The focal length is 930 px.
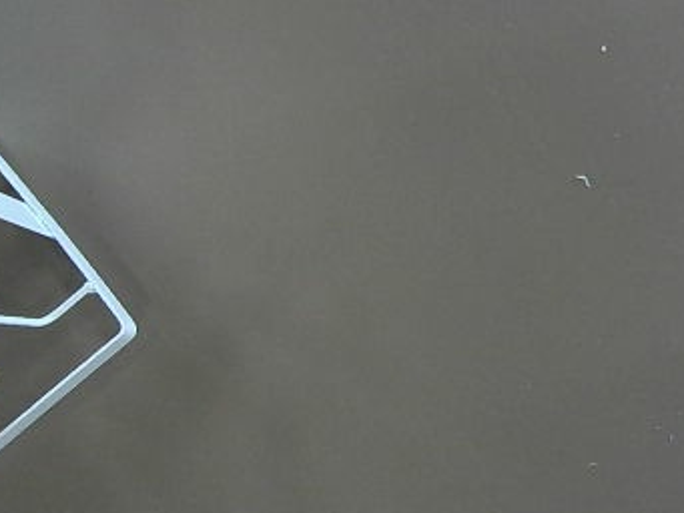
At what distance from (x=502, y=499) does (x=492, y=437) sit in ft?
0.08

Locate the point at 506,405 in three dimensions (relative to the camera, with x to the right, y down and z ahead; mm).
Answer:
(71, 64, 402)

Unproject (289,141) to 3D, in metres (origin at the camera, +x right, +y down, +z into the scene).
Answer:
(-0.024, -0.053, 0.435)

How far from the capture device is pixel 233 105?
0.44 meters

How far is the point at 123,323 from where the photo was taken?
1.396ft

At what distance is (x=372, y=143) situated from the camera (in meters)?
0.43

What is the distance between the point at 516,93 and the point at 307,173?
0.338 feet

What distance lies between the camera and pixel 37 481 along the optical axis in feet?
1.40

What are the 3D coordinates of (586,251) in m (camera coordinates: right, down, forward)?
(0.108, -0.002, 0.406)

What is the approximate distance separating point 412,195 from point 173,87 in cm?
12.5

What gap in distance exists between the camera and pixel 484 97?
1.391 feet

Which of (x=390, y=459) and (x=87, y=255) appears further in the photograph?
(x=87, y=255)

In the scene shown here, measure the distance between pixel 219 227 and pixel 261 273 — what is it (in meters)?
0.03

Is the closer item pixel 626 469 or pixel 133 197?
pixel 626 469

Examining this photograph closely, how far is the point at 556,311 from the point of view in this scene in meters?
0.40

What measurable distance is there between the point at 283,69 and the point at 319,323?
0.12 meters

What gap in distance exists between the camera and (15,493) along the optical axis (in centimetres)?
42.8

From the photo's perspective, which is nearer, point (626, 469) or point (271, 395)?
point (626, 469)

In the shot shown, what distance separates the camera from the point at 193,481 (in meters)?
0.42

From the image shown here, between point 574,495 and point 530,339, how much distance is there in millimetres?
68

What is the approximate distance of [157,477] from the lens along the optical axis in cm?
42.0
